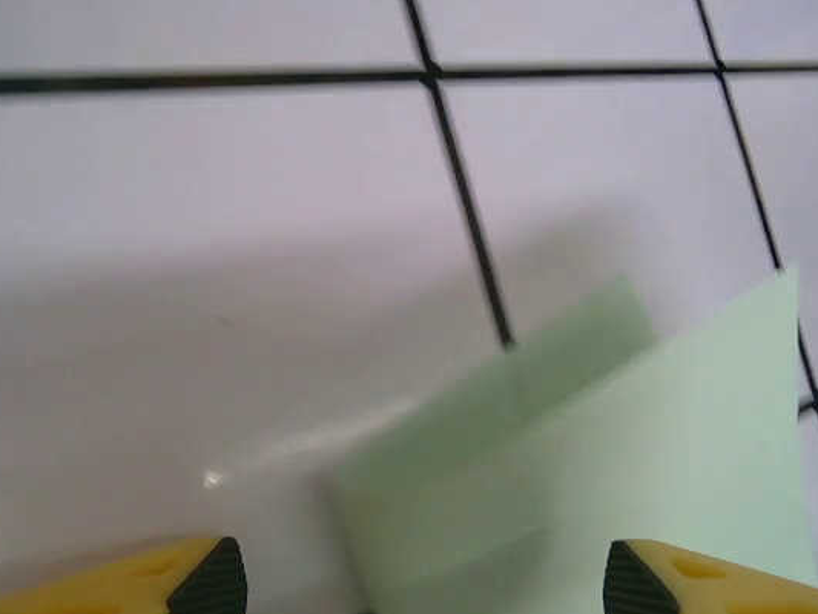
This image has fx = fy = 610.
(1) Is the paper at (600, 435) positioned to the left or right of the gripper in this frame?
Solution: Right, no doubt.
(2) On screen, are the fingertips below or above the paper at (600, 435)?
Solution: The fingertips appear below the paper at (600, 435) in the picture.
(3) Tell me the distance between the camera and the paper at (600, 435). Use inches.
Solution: Approximately 5.3 inches.
